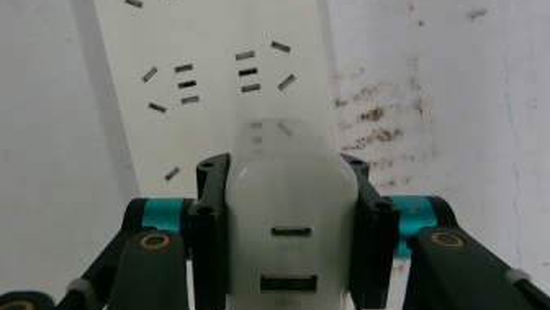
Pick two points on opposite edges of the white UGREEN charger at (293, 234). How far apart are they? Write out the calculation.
Physical span ≈ 2.8 cm
Edges: (228, 234), (351, 234)
Apparent span = 351 − 228 = 123 px
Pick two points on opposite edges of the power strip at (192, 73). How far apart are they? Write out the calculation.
Physical span ≈ 8.5 cm
Edges: (114, 85), (323, 54)
Apparent span = √((323 − 114)² + (85 − 54)²) = 211 px
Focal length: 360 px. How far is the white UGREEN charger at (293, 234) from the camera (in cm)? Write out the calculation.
Distance from the camera = focal length × physical span ÷ apparent span = 360 × 2.8 ÷ 123 = 8.2 cm
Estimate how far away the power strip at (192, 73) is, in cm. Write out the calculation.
Distance from the camera = focal length × physical span ÷ apparent span = 360 × 8.5 ÷ 211 = 14.5 cm
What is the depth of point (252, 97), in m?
0.14
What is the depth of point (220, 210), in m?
0.08
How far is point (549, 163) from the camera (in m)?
0.16
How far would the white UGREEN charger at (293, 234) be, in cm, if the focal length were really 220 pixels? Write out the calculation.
Distance from the camera = focal length × physical span ÷ apparent span = 220 × 2.8 ÷ 123 = 5.0 cm
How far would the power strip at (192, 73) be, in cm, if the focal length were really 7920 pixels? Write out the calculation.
Distance from the camera = focal length × physical span ÷ apparent span = 7920 × 8.5 ÷ 211 = 319.1 cm
